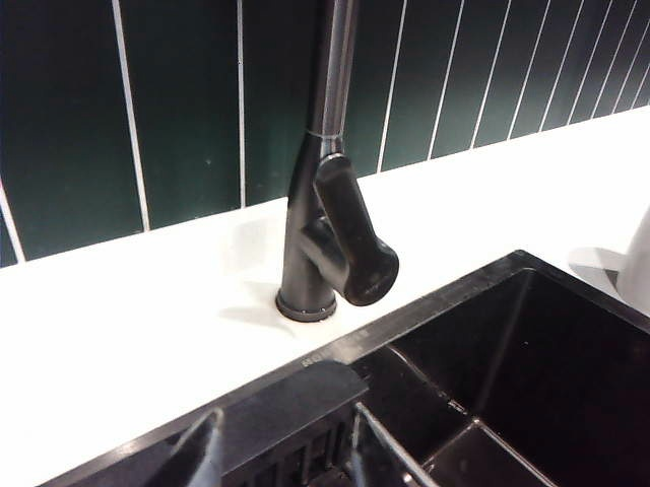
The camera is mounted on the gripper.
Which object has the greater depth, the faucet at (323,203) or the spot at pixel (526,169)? spot at pixel (526,169)
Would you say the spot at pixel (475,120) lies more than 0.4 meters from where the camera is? yes
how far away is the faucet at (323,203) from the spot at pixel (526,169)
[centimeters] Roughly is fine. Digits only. 50
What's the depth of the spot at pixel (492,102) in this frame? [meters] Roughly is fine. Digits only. 0.53
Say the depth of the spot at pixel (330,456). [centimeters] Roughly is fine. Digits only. 30
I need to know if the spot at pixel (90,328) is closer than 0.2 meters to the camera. no
